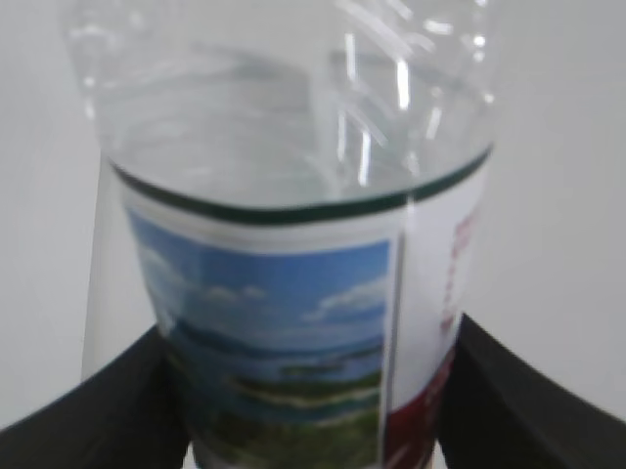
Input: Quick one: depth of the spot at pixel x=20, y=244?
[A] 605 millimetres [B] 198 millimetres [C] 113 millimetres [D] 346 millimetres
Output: [D]
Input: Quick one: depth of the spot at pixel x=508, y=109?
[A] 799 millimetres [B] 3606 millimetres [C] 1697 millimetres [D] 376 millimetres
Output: [D]
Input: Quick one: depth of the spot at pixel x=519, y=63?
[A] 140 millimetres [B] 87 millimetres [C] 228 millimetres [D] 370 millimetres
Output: [D]
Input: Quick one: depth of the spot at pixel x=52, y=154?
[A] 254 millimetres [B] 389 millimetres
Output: [B]
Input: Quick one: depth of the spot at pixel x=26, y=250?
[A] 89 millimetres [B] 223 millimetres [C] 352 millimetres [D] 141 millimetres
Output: [C]
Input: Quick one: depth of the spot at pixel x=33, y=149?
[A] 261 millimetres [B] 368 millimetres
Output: [B]
